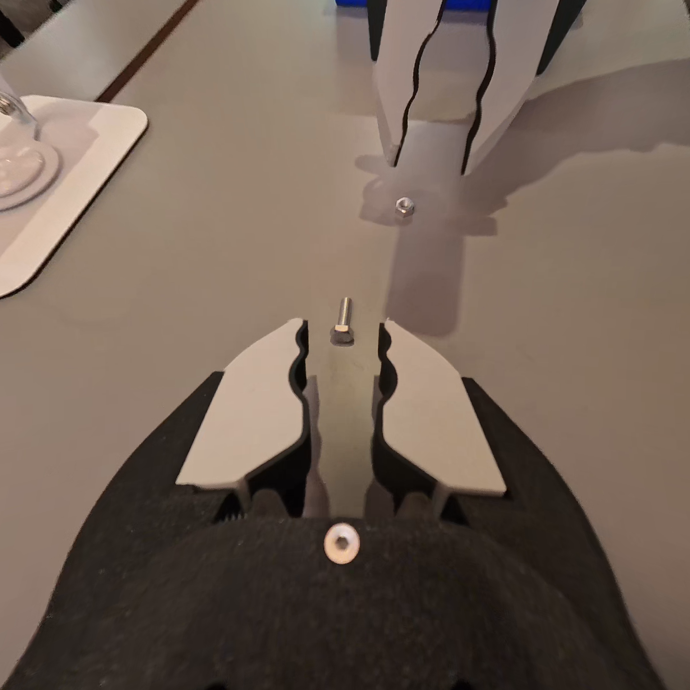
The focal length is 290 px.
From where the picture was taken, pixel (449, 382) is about 91 mm away.
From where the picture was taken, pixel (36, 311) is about 208 mm away.
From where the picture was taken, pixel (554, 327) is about 188 mm away.
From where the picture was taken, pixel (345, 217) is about 231 mm away.
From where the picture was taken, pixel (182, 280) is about 214 mm away.
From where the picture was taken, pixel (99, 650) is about 38 mm away.
